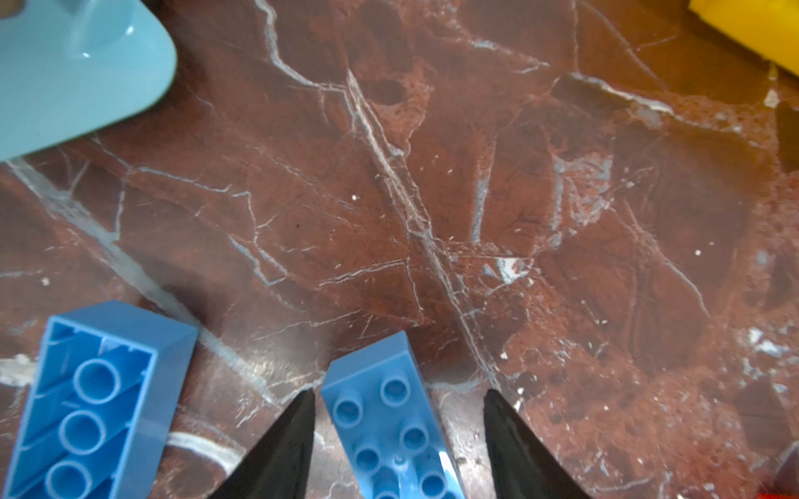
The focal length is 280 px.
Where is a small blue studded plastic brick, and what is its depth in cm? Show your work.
Location: (390, 431)
Endpoints: (344, 449), (434, 414)
Apparent size = sqrt((434 - 344)^2 + (449 - 414)^2) = 97 px
True size ≈ 3.1 cm
Distance from the camera = focal length * true size / apparent size = 280 * 3.1 / 97 = 8.9 cm
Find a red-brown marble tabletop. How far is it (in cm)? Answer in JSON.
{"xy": [475, 173], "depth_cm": 10.7}
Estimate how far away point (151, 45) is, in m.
0.09
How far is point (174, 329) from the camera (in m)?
0.10
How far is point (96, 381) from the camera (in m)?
0.09
